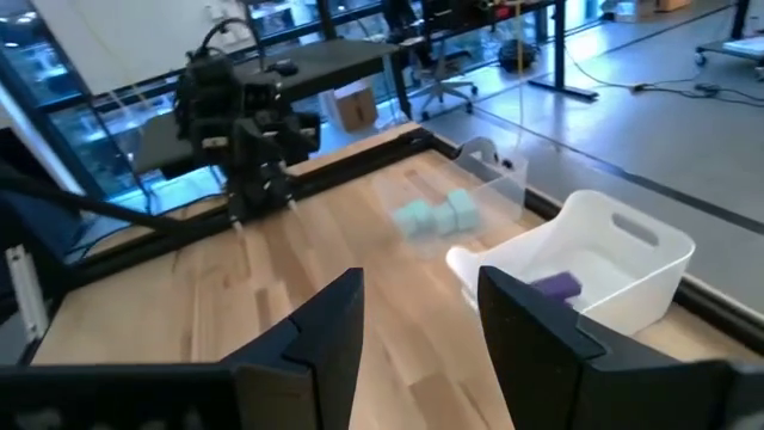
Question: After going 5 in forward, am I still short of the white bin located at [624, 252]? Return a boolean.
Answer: True

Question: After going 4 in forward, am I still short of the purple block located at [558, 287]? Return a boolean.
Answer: True

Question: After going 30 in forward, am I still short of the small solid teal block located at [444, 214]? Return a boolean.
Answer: False

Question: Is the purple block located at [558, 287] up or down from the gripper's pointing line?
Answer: Down

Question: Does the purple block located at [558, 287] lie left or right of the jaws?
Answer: right

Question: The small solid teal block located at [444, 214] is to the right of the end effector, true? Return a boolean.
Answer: True

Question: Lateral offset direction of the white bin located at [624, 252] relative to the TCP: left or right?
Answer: right

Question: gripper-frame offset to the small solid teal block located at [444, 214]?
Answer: 2.6 in right; 5.1 in down; 16.0 in forward

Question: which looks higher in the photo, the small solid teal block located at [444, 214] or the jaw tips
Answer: The small solid teal block located at [444, 214]

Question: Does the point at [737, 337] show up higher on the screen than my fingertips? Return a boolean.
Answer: False

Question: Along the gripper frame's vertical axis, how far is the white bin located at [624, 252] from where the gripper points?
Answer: 5.1 in down

